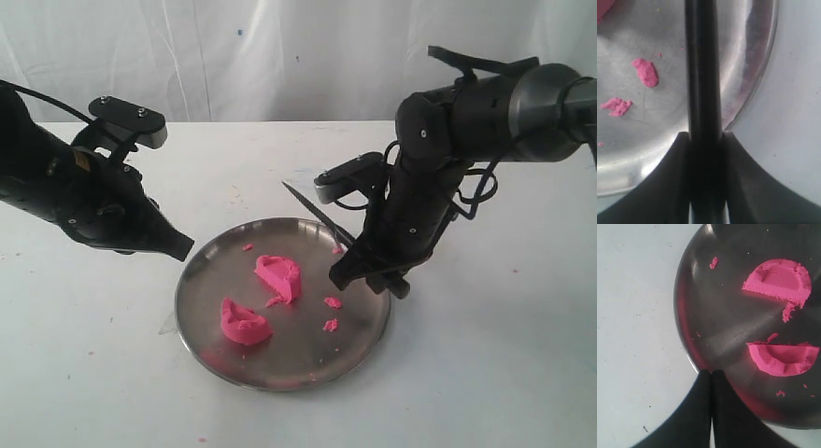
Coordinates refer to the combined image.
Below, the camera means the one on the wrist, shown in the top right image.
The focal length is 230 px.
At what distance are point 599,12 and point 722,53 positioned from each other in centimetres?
8.6

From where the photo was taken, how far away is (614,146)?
172 mm

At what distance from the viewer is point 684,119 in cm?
17.0

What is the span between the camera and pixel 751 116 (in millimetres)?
176

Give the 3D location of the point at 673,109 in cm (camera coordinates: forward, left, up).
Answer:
(16.8, 2.6, 0.2)

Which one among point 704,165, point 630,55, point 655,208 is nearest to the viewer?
point 655,208

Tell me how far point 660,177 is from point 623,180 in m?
0.113

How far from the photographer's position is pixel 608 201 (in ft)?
0.607

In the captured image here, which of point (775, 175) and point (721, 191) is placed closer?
point (721, 191)

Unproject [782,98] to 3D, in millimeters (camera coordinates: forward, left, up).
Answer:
(174, -55, 10)

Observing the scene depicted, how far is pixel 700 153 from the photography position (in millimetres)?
100

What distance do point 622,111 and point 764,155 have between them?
113mm

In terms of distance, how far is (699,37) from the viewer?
105 millimetres

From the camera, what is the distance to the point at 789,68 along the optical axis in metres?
0.170

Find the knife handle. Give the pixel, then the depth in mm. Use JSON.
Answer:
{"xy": [703, 70], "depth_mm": 105}

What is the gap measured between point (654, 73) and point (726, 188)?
0.111 meters

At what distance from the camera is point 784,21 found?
0.163 metres

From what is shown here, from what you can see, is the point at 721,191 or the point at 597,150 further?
the point at 597,150
